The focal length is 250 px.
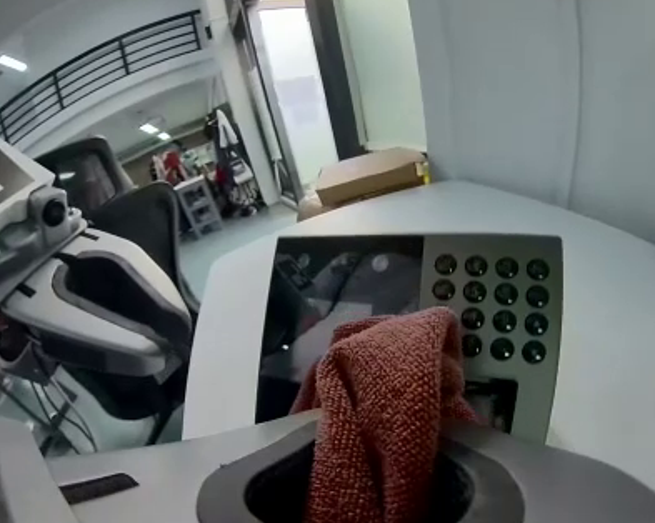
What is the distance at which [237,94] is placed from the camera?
3102mm

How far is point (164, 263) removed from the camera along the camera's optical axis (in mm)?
638

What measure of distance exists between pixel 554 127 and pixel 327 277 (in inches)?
19.89

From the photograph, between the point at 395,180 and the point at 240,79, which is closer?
the point at 395,180

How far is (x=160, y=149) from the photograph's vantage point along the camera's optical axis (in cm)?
394.8

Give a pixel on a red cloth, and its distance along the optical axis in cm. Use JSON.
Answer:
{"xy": [380, 378], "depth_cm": 6.7}

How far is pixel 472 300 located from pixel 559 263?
4.1 cm

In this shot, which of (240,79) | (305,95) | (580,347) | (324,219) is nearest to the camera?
(580,347)

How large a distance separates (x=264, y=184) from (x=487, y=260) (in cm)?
380.4

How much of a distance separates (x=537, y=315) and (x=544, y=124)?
0.484 meters

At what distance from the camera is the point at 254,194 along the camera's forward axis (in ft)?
11.930

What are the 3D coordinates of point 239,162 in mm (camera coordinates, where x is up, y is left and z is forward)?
(1345, 1210, 3305)

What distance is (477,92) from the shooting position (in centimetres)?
42.8

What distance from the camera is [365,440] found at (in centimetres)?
5.8

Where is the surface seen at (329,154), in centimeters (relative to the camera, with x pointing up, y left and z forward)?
(131.7, -0.1, 299.6)

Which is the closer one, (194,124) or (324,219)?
(324,219)

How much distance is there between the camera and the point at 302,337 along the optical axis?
0.131 meters

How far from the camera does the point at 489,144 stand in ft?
1.508
